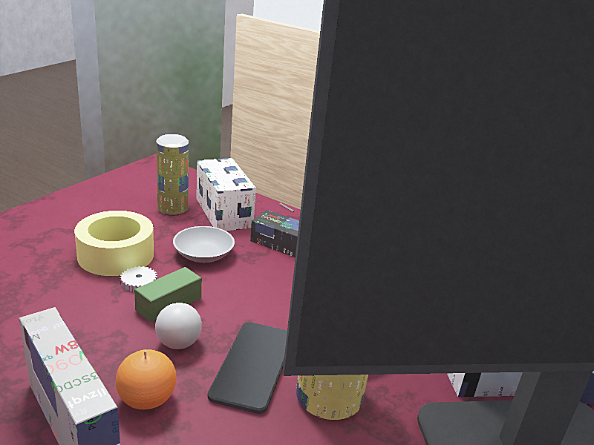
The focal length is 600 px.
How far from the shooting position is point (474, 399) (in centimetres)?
71.9

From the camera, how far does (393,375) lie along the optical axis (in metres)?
0.741

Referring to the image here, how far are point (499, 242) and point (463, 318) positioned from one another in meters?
0.079

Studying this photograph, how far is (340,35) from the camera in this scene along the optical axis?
388 mm

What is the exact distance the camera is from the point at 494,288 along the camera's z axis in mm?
507

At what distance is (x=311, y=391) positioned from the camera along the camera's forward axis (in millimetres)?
653

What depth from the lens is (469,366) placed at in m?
0.550

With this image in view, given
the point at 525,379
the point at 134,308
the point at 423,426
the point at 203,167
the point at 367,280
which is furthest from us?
the point at 203,167

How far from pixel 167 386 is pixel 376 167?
1.162ft

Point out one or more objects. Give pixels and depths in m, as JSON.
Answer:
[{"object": "box", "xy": [225, 193], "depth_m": 0.977}, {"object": "phone", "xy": [250, 368], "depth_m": 0.716}, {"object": "block", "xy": [167, 292], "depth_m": 0.787}, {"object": "can", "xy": [172, 174], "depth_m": 1.001}]

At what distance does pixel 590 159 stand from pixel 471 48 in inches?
5.44

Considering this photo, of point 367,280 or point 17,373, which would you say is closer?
point 367,280

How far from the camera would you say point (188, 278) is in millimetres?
820

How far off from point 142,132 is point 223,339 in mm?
1384

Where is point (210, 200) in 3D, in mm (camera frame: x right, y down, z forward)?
(-147, -37, 1017)

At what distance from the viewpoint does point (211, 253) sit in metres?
0.941

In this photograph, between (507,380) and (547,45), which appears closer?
(547,45)

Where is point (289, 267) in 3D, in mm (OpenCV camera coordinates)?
(-11, 70, 934)
